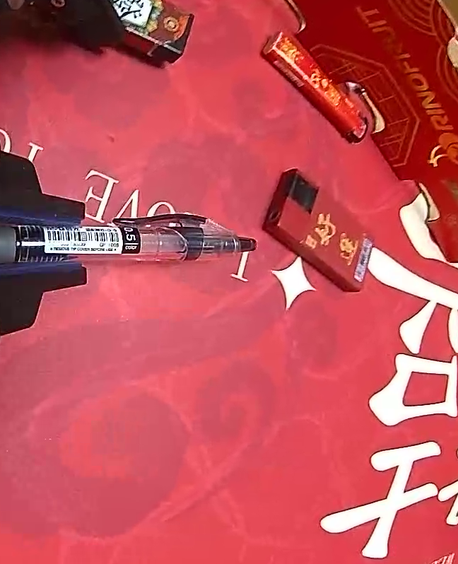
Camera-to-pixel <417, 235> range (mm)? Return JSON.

{"result_mm": 280}

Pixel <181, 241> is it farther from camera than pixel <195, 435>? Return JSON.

{"result": false}

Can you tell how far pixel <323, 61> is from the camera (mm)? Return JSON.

{"result_mm": 225}

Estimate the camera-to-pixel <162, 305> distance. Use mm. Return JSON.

{"result_mm": 173}

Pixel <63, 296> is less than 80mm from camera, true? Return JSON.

{"result": false}

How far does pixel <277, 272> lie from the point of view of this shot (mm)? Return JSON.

{"result_mm": 207}

